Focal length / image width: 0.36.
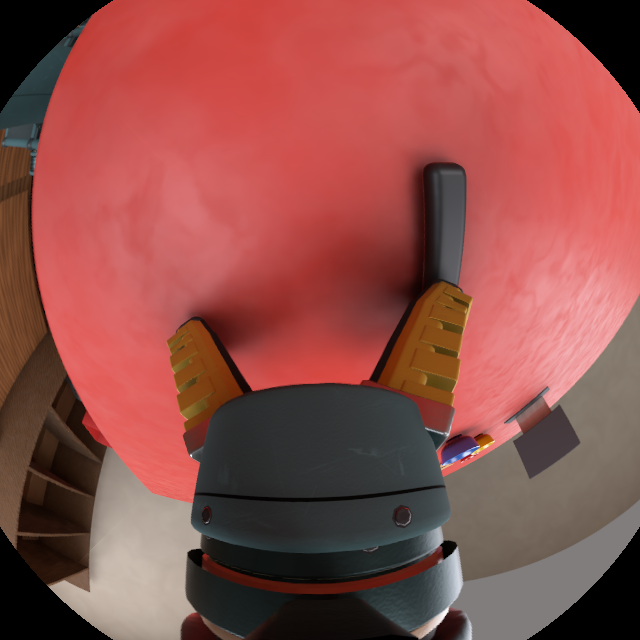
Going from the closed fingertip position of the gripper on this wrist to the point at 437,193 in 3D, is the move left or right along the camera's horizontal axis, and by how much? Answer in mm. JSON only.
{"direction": "right", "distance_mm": 51}

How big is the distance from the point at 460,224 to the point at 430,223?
0.60 inches

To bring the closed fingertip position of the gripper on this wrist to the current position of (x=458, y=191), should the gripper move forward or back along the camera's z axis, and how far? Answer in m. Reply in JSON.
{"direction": "back", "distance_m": 0.044}

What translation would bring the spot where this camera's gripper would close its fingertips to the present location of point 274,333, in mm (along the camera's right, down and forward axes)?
(-23, 8, 9)

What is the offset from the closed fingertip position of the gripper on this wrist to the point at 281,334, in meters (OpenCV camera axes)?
(-0.019, 0.008, 0.011)

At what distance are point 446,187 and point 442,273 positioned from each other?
0.042m

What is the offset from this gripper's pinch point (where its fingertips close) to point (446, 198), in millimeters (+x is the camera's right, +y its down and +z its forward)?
(56, -51, -41)

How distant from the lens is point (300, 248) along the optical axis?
0.323ft

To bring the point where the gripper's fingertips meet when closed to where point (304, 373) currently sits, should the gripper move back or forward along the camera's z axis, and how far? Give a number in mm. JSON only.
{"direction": "forward", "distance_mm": 35}

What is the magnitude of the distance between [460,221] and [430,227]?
15mm

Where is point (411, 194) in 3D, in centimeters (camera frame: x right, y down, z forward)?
(4.1, -5.6, 8.6)

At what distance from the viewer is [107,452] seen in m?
1.425

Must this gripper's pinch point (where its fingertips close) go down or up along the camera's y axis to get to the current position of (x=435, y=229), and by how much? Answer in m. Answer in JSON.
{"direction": "up", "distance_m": 0.040}

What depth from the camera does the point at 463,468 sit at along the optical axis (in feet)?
8.304

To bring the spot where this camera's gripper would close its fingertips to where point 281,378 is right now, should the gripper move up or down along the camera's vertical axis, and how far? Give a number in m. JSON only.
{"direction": "down", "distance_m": 0.041}

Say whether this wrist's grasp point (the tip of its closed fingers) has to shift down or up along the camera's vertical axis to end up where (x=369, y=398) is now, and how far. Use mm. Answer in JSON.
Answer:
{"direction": "down", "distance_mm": 16}

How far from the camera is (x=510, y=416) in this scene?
0.379 meters

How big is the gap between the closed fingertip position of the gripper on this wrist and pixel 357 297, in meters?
0.025

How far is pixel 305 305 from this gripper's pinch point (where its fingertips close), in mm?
9

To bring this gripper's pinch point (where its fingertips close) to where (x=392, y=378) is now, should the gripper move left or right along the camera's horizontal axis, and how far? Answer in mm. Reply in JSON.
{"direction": "right", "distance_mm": 24}
